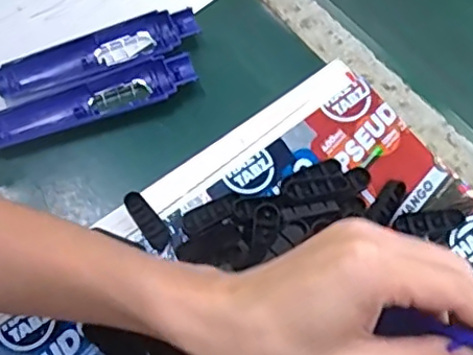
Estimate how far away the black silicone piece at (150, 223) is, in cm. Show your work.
Edges: (126, 194), (168, 249)
Physical span ≈ 5.0 cm
Span in the image = √((168 - 126)² + (249 - 194)²) = 69 px
Focal length ≈ 610 px
Distance from the camera = focal length × physical span / span in the image = 610 × 5.0 / 69 = 44.2 cm
